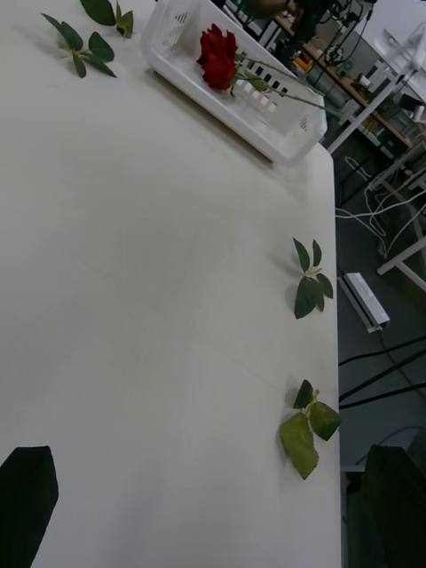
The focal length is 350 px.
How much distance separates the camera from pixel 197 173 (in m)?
0.536

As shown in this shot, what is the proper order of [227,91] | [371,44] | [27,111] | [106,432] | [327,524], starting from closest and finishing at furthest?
1. [106,432]
2. [327,524]
3. [27,111]
4. [227,91]
5. [371,44]

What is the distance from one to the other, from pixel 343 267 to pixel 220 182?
2062 mm

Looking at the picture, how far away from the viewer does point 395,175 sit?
3993 mm

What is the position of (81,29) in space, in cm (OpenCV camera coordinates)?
(-22.3, -43.8, 59.1)

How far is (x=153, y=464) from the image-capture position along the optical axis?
0.261 m

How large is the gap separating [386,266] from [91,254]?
2770 millimetres

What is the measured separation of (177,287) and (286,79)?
0.691m

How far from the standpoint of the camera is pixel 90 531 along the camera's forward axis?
217 millimetres

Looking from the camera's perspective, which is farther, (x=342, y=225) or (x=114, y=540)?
(x=342, y=225)

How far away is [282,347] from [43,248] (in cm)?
28.1

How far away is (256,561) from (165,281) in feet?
0.836

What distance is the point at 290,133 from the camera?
81.2cm

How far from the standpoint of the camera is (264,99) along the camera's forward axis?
842mm

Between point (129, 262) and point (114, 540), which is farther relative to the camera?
point (129, 262)

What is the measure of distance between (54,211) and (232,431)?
0.888ft

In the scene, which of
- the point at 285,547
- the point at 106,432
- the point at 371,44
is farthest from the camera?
the point at 371,44

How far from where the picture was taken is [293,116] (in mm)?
830

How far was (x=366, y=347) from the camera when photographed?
6.614 ft

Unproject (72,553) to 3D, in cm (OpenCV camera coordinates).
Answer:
(-8.3, 16.2, 20.6)

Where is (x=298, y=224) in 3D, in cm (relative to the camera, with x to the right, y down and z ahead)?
(15.9, -11.0, 63.5)

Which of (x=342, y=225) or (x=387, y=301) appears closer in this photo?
(x=387, y=301)

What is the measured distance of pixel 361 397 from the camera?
1750 millimetres
